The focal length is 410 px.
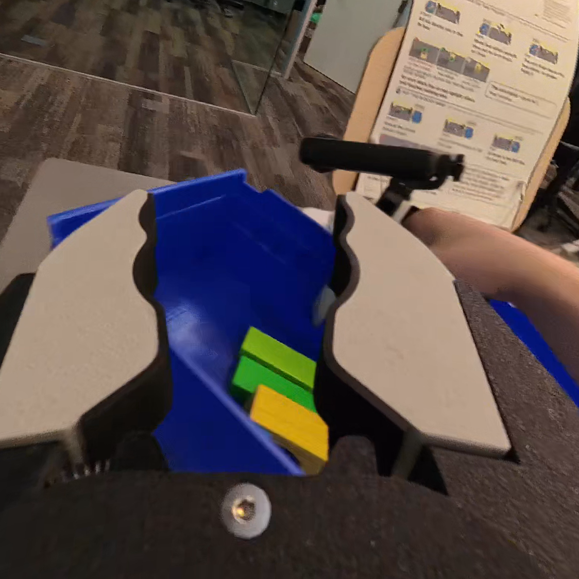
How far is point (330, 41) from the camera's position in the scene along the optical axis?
4278mm

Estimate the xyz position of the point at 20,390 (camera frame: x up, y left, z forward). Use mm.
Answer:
(-16, 44, 66)

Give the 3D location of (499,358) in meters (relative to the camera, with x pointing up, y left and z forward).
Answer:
(-0.011, -0.037, 0.081)

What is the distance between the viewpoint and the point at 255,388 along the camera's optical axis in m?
0.327

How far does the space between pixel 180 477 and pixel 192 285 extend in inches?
14.31

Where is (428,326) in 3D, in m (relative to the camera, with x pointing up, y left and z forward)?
(-0.006, -0.026, 0.085)

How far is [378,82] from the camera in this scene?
496mm

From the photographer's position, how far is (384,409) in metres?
0.071

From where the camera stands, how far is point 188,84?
2.894m

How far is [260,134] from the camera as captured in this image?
8.806ft

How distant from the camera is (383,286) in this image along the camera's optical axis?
93 mm

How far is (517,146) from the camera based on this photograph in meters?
0.609

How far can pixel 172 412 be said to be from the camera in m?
0.235
